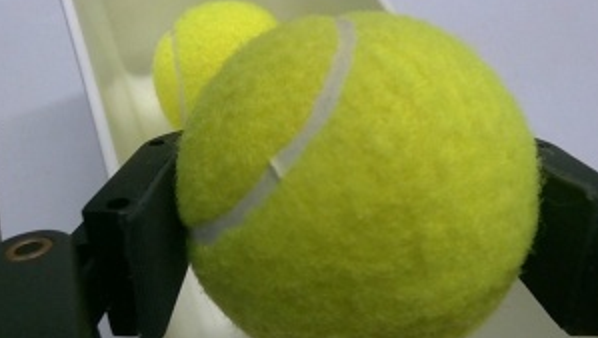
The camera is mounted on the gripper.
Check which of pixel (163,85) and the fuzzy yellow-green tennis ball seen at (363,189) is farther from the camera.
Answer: Pixel (163,85) is deeper.
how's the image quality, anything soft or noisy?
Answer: The nearest object is fairly clear, but the image is low-res and a bit soft overall.
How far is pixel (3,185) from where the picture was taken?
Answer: Somewhere near 0.214 m.
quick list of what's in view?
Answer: two tennis balls, black gripper jaws, whitish bin
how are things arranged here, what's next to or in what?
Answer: One tennis ball is between the black gripper jaws, and another is behind it in a whitish bin.
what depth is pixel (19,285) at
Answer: It's about 0.064 m away.
